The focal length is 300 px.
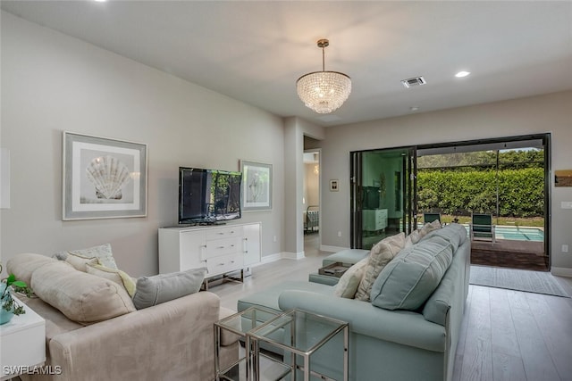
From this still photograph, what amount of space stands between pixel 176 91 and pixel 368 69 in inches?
100

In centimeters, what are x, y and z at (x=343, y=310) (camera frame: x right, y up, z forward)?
(31, -64, 159)

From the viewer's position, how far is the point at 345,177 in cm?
666

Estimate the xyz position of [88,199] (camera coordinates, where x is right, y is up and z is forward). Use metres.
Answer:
(-2.08, -0.09, 3.12)

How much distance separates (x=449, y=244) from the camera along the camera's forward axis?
209 centimetres

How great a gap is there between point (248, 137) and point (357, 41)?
2.61 m

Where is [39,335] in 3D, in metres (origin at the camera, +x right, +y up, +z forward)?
(-1.01, -0.60, 1.22)

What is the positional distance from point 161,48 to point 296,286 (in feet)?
9.40

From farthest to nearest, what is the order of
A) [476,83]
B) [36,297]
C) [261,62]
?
[476,83]
[261,62]
[36,297]

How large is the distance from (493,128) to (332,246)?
3.79 m

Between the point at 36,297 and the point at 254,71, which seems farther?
the point at 254,71

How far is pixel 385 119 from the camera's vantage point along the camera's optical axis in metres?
6.18

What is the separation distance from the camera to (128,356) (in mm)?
1385

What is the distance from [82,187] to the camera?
3078mm

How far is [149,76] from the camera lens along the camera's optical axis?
3725mm

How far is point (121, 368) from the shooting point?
137 centimetres

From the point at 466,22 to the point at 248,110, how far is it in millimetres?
3395

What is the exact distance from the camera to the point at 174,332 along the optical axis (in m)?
1.56

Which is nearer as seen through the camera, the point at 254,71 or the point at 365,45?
the point at 365,45

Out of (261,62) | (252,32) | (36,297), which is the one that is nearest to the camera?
(36,297)

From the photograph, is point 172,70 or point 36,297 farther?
point 172,70

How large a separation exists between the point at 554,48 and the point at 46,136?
532 cm

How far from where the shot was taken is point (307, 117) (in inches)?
238
